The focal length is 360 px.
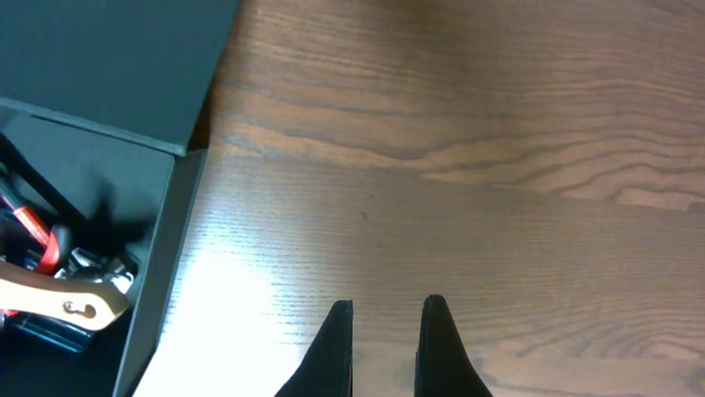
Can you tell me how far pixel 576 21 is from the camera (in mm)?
327

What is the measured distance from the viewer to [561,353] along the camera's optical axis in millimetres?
396

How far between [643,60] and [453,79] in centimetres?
20.5

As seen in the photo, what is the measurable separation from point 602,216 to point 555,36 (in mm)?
190

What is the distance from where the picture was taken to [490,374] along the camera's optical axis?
0.381 metres

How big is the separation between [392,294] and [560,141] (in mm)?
221

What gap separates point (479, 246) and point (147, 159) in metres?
0.303

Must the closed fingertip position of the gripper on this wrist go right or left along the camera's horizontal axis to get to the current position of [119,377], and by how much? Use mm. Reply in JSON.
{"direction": "left", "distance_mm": 137}

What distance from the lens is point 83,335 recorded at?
27.5 centimetres

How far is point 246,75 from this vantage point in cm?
27.7

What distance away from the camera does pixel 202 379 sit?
0.315 metres

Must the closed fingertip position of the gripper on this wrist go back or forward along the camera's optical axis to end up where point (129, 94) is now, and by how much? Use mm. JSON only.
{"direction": "forward", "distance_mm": 104}

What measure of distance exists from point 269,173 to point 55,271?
159 mm

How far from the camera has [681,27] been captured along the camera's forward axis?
1.152 ft

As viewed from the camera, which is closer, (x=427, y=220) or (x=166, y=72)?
(x=166, y=72)

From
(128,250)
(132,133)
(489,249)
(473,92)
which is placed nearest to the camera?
(132,133)

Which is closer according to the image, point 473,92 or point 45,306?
point 45,306

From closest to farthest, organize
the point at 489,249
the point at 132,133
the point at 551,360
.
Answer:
the point at 132,133 < the point at 489,249 < the point at 551,360

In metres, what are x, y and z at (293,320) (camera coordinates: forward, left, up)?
(0.323, 0.050, -0.112)

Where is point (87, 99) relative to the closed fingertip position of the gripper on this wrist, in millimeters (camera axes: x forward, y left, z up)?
(97, 141, 87)

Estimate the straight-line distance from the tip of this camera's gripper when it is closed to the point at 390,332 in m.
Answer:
0.272

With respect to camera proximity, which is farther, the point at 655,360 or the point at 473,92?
the point at 655,360

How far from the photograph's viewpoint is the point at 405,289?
1.118 feet

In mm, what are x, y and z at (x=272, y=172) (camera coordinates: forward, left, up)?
(295, 63, 20)

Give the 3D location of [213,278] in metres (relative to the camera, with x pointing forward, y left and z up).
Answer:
(0.301, 0.115, -0.069)

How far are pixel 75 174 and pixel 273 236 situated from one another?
0.154 metres

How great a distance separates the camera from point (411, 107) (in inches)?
12.19
